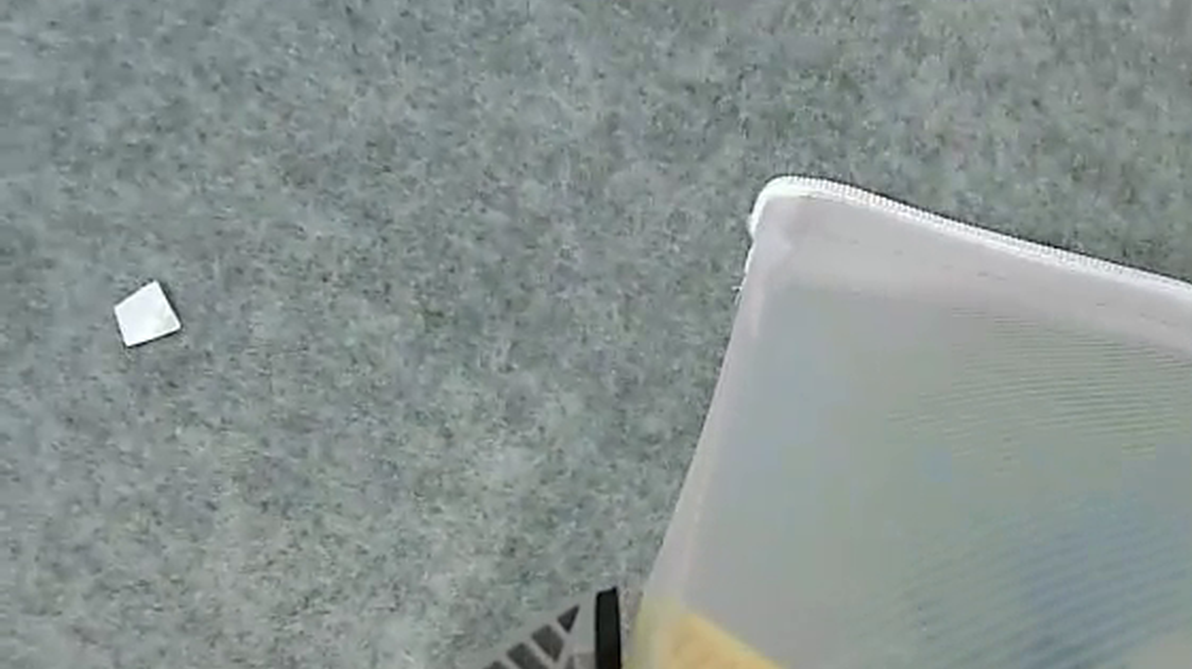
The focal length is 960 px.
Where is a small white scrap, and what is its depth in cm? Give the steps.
Location: (147, 313)
Edges: (116, 330), (171, 302)
Size in the image = sqrt((171 - 116)**2 + (330 - 302)**2) = 62 px
Physical size ~ 1.5 cm
Depth = focal length * physical size / size in the image = 960 * 1.5 / 62 = 23.2 cm
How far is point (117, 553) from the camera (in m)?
0.24
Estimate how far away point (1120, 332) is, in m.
0.18
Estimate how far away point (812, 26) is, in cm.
22.2
